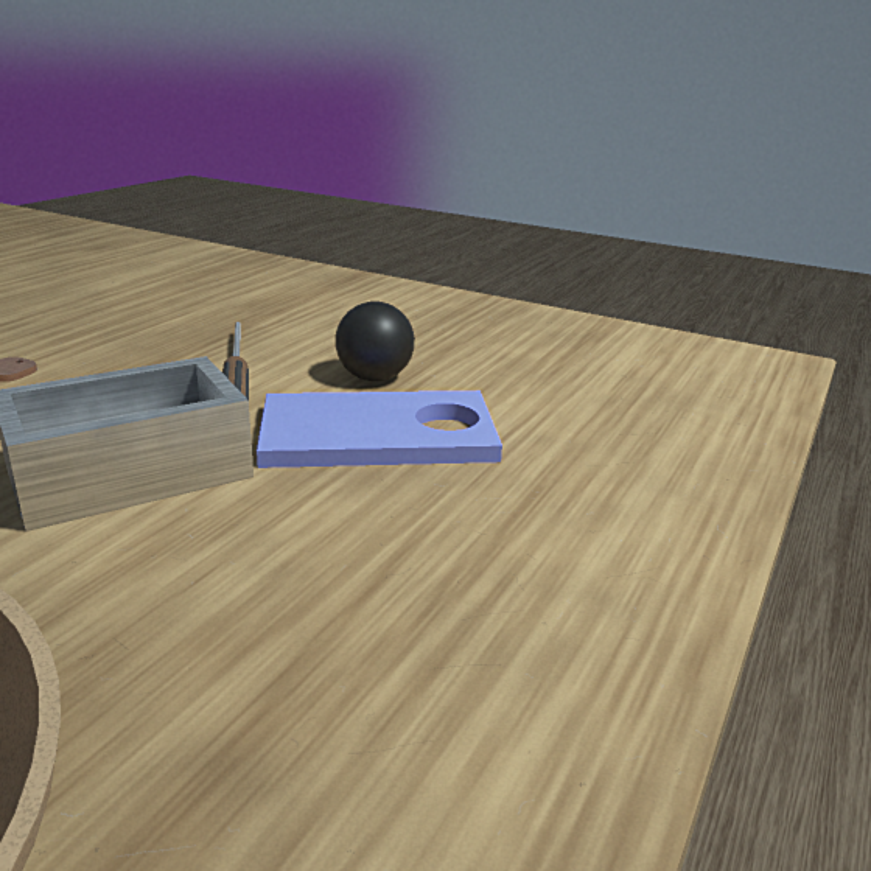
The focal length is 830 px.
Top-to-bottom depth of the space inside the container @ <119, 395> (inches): 1.1
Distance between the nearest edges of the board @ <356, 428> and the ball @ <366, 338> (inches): 0.8
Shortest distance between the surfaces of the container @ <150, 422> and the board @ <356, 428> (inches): 0.2
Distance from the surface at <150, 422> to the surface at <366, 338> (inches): 5.4
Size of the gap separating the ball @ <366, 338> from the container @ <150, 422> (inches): 3.0
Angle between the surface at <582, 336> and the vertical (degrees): 90
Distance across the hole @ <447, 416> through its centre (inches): 1.2
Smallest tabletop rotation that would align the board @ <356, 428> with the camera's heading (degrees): 82
